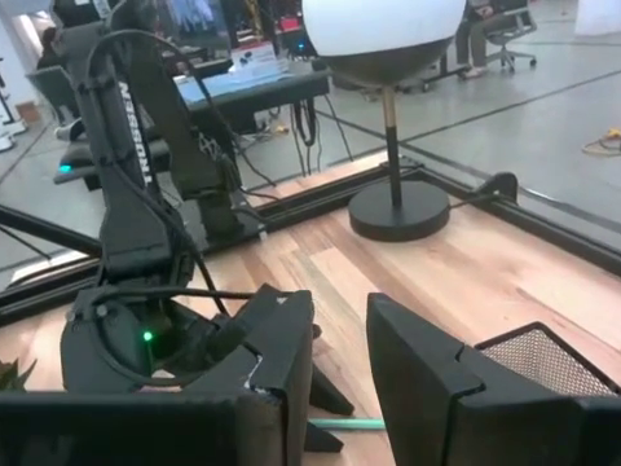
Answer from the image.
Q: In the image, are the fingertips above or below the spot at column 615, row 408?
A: above
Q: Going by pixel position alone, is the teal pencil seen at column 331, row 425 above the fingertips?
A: no
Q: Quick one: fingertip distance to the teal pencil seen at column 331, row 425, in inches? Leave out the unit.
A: 11.6
